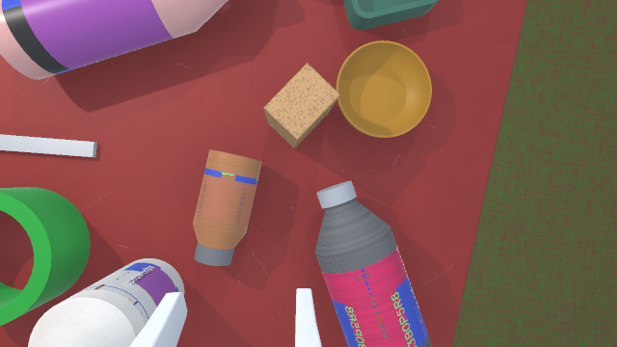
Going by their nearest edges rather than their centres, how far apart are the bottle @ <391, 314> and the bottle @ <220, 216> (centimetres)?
5.0
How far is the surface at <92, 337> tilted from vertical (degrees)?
33
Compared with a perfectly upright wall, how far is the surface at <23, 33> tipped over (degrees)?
66
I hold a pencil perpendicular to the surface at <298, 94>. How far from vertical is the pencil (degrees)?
0
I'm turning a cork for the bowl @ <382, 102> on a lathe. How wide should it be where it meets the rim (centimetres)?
7.9
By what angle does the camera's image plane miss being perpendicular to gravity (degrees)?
4
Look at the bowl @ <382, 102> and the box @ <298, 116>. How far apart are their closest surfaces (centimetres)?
0.7
